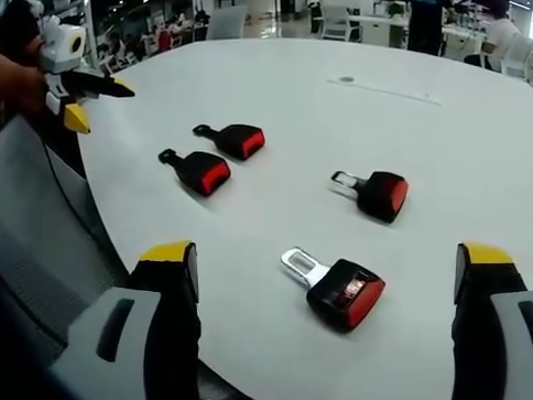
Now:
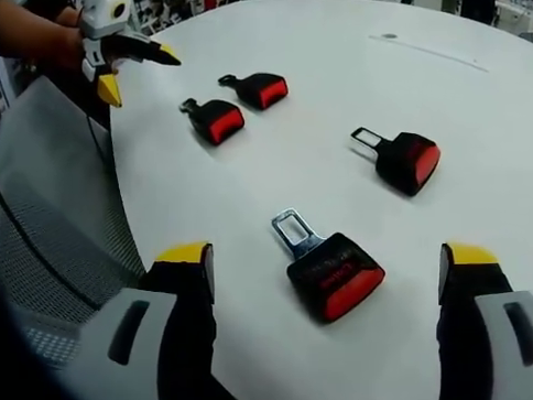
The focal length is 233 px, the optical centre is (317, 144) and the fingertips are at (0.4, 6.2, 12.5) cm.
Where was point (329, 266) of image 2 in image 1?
[342, 286]
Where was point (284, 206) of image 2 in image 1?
[288, 245]
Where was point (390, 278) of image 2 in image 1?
[389, 290]
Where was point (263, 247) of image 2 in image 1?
[277, 282]
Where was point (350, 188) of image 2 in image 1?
[337, 223]
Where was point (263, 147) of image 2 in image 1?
[251, 194]
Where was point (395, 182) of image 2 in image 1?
[375, 213]
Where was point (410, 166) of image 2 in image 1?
[386, 199]
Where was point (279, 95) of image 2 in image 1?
[257, 145]
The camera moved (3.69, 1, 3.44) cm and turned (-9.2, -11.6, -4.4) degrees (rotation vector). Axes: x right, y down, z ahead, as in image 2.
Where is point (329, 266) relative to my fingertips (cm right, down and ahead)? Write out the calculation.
In image 1: (342, 286)
Lens distortion: large, but it has little effect on this depth
Corrected for the turn = (342, 286) rotated by (9.2, 11.6, 4.4) degrees = (378, 246)
Parallax in x = 378 − 329 = 49 px
Pixels from centre = 378 − 317 = 61 px
Depth = (focal length × move right − pixels from centre × move ahead) / parallax = (233 × 3.69 − 61 × 3.44) / 49 = (859.77 − 209.84) / 49 = 649.93 / 49 = 13.3 cm
Right of the camera ≈ 0.8 cm
Down from the camera ≈ 7.8 cm
Offset = (right, down, depth) − fingertips = (0.8, 7.8, 13.3) − (0.4, 6.2, 12.5) = (0.4, 1.6, 0.8) cm
Between the fingers? maybe
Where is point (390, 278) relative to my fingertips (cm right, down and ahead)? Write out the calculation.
In image 1: (389, 290)
Lens distortion: large, but it has little effect on this depth
Corrected for the turn = (389, 290) rotated by (9.2, 11.6, 4.4) degrees = (425, 258)
Parallax in x = 425 − 390 = 35 px
Pixels from centre = 425 − 317 = 108 px
Depth = (focal length × move right − pixels from centre × move ahead) / parallax = (233 × 3.69 − 108 × 3.44) / 35 = (859.77 − 371.52) / 35 = 488.25 / 35 = 13.9 cm
Right of the camera ≈ 5.2 cm
Down from the camera ≈ 9.5 cm
Offset = (right, down, depth) − fingertips = (5.2, 9.5, 13.9) − (0.4, 6.2, 12.5) = (4.8, 3.3, 1.4) cm
Between the fingers? no
